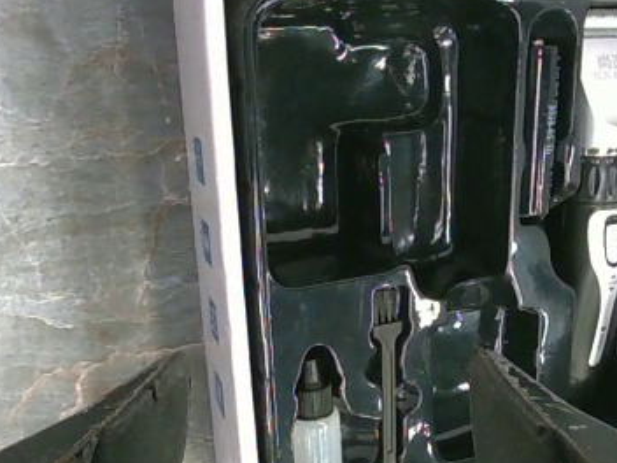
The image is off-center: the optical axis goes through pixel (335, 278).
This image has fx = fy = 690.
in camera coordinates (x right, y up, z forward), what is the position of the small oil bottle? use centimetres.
(-0.7, -6.1, 25.8)

